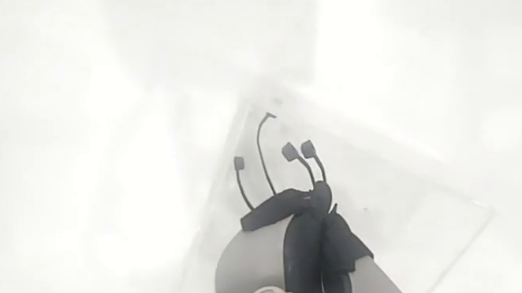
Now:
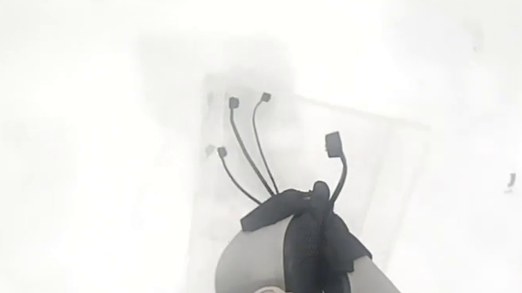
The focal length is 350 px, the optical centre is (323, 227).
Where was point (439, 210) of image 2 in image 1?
[480, 217]
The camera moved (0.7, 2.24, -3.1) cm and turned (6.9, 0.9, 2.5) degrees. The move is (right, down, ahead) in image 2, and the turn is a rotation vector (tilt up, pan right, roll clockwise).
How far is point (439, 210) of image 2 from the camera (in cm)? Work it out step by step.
Match in image 1: (480, 217)
Lens distortion: small
With the camera's turn undone = (480, 217) rotated by (-6.9, -0.9, -2.5) degrees = (474, 252)
Shift in y = 252 - 210 = 42 px
Pixels from centre = 252 - 227 = 25 px
Depth = (focal length × move down - pixels from centre × move ahead) / shift = (350 × 2.24 - 25 × (-3.1)) / 42 = (784 - (-77.5)) / 42 = 861.5 / 42 = 20.5 cm
